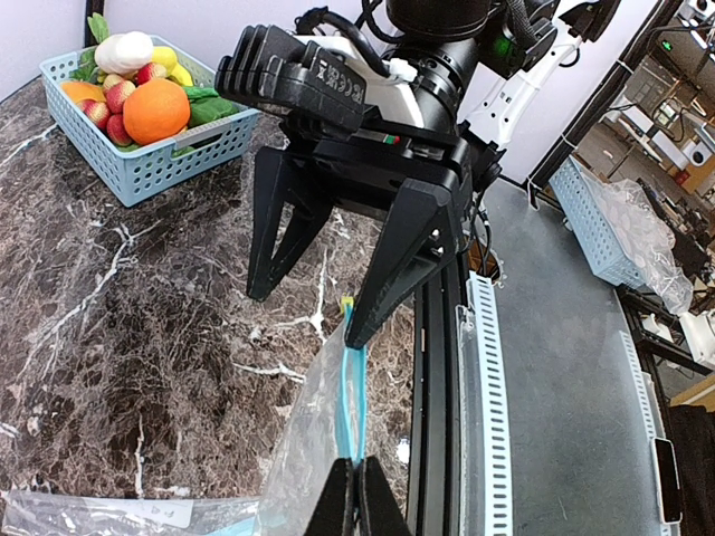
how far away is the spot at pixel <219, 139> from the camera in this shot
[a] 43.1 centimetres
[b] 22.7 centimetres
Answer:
a
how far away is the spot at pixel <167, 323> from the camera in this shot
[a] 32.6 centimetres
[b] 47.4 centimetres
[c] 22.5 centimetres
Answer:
a
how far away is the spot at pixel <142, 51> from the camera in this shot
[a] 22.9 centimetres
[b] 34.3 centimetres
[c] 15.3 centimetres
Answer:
b
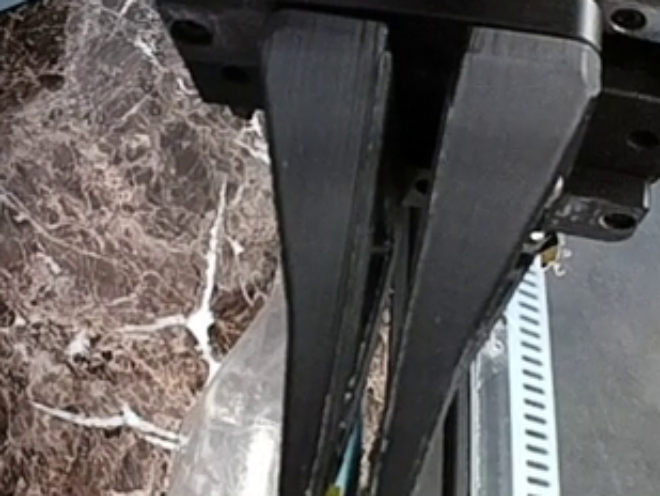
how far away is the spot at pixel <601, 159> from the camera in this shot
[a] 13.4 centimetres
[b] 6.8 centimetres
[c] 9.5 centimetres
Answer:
a
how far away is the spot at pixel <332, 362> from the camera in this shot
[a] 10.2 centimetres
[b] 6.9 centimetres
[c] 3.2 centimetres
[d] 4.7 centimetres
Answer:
a
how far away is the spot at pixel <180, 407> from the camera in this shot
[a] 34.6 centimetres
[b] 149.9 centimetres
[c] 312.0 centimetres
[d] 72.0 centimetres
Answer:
a
